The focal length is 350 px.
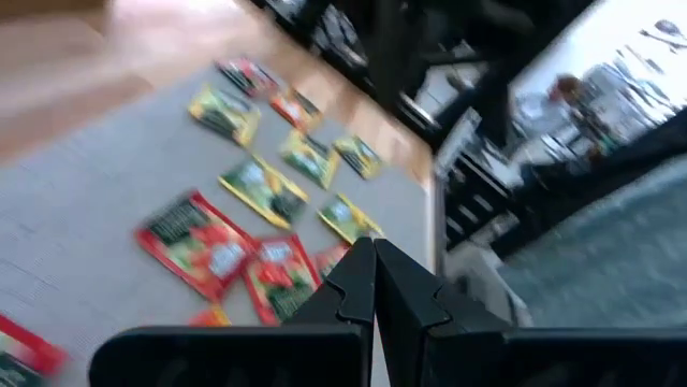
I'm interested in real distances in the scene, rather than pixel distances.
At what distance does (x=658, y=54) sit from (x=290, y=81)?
4458 mm

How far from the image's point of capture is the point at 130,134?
295 mm

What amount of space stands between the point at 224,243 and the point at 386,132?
436 mm

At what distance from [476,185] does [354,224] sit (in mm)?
470

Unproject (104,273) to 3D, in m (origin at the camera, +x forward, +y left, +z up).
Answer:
(0.218, 0.153, -0.049)

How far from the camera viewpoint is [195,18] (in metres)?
0.486

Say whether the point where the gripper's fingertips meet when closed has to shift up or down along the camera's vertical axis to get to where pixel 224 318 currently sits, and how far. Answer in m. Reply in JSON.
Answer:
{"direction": "down", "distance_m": 0.067}

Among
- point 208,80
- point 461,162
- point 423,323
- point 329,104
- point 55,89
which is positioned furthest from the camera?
point 461,162

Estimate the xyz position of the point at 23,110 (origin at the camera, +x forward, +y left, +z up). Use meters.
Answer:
(0.252, 0.237, 0.063)

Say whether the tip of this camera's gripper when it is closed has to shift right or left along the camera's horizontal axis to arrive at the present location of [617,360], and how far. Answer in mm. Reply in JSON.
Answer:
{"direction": "right", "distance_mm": 18}

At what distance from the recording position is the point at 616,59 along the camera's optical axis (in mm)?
3509

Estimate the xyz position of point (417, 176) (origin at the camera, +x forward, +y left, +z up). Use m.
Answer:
(0.607, -0.124, 0.034)

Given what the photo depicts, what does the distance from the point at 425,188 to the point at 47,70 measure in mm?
505

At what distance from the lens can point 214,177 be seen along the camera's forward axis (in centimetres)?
32.2

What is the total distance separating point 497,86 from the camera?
0.657 m

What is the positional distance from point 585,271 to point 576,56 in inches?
102.83

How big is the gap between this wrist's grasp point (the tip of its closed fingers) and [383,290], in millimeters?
25

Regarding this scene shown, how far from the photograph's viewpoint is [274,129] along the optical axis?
43.0cm

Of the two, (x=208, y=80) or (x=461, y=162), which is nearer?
(x=208, y=80)

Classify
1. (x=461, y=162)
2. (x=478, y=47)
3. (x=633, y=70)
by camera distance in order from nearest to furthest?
(x=478, y=47)
(x=461, y=162)
(x=633, y=70)

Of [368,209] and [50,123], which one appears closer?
[50,123]

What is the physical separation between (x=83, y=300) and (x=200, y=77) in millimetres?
286

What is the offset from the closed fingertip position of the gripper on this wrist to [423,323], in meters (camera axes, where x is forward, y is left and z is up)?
(-0.050, -0.003, -0.003)

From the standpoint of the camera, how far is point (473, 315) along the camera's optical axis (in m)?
0.061

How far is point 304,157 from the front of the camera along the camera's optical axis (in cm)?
43.0

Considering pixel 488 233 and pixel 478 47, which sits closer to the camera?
pixel 478 47

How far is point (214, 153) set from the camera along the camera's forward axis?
0.342 metres
